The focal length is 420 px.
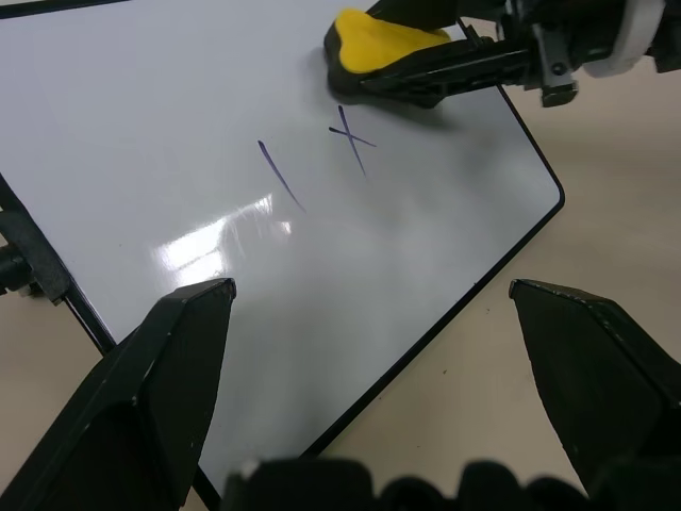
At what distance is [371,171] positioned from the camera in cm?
20.4

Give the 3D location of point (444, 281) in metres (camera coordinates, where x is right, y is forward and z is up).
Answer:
(0.051, 0.207, -0.012)

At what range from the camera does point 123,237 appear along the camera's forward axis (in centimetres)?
14.0

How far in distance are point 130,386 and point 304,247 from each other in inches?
4.75

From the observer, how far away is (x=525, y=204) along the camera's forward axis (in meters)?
0.25

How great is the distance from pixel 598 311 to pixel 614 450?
23 millimetres

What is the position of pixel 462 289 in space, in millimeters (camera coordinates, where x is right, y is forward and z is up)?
(61, 211, -16)

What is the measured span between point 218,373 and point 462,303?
14.7cm

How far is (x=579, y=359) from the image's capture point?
76 millimetres

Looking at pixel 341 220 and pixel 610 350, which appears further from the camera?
pixel 341 220

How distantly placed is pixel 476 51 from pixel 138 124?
0.14 m

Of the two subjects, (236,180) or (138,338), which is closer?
(138,338)

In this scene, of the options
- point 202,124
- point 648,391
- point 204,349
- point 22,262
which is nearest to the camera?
point 648,391

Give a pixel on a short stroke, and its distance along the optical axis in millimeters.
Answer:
[279,176], 180 millimeters

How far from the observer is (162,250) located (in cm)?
14.6

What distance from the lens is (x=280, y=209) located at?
0.577 ft

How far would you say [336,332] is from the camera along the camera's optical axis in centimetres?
17.3

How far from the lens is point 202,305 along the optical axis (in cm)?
8.1
